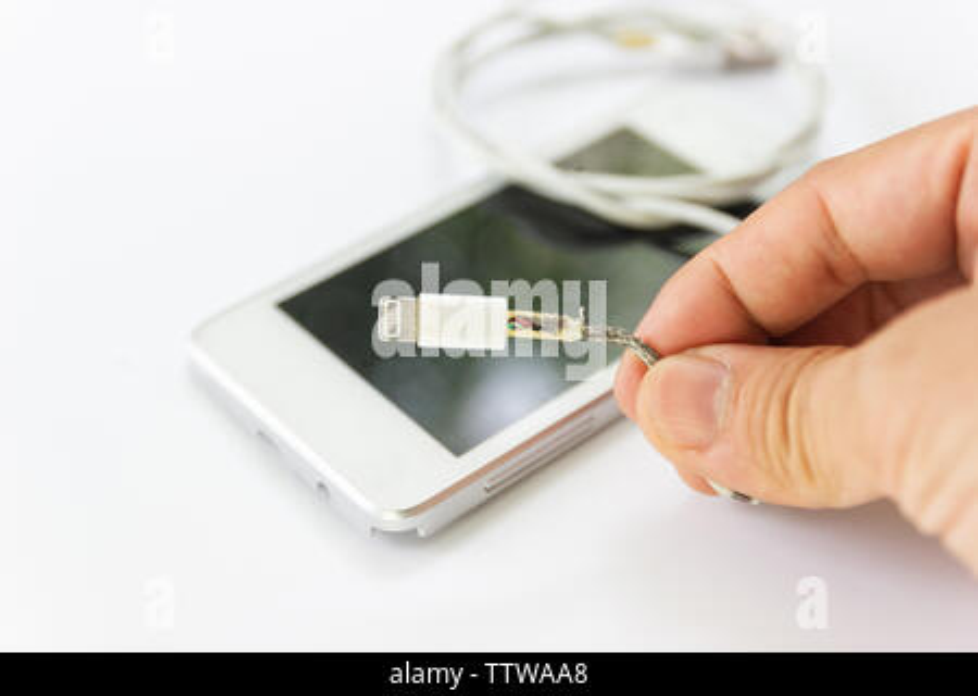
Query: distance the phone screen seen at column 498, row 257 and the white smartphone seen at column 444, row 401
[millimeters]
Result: 40 millimeters
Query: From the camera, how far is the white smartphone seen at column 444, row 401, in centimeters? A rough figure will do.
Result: 32 centimeters
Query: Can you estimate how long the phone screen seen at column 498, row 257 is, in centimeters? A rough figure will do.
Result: 9 centimeters
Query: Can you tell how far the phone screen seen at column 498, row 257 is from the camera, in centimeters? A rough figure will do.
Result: 35 centimeters
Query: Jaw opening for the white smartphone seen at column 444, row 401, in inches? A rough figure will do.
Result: 2 inches
